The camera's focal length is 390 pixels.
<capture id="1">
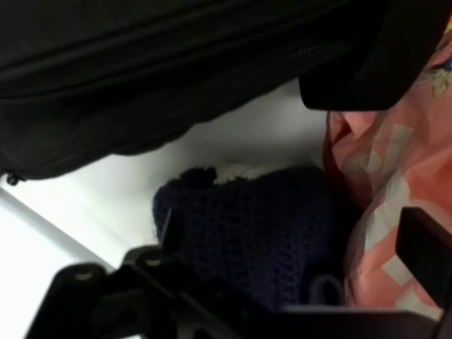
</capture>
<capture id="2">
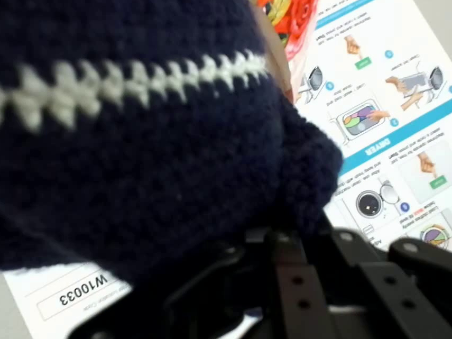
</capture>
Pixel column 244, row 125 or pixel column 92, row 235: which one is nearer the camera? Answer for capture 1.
pixel column 244, row 125
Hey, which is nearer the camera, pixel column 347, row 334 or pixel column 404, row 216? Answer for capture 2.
pixel column 347, row 334
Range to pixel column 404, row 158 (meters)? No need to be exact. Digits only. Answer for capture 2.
0.68
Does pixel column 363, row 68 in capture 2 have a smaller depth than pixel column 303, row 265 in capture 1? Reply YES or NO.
NO
